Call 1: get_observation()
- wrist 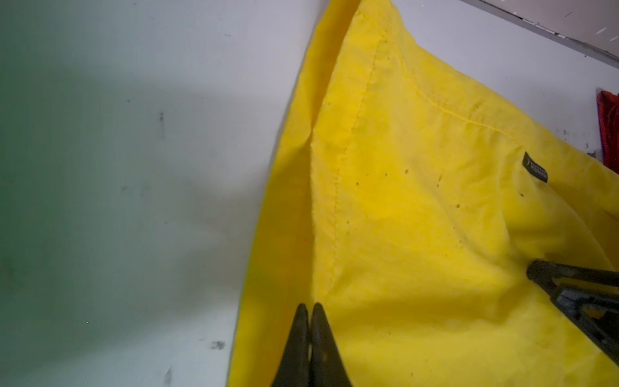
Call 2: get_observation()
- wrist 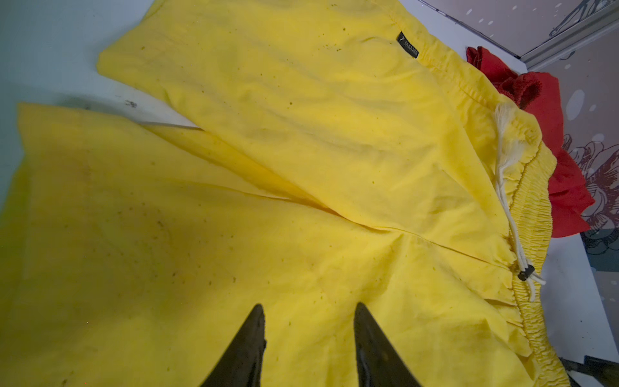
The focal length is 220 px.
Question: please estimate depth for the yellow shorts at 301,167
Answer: 18.0 centimeters.

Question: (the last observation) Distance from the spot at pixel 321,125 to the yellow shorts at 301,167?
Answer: 5.1 centimeters.

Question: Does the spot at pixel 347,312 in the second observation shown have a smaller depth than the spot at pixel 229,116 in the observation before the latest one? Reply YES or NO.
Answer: NO.

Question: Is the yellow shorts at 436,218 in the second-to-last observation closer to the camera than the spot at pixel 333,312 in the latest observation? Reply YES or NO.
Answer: YES.

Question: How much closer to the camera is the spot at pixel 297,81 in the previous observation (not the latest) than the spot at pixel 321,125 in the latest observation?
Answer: 6.5 centimeters.

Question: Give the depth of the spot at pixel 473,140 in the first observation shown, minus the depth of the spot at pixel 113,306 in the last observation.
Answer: 6.1 centimeters.

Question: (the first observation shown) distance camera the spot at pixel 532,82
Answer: 25.1 centimeters.

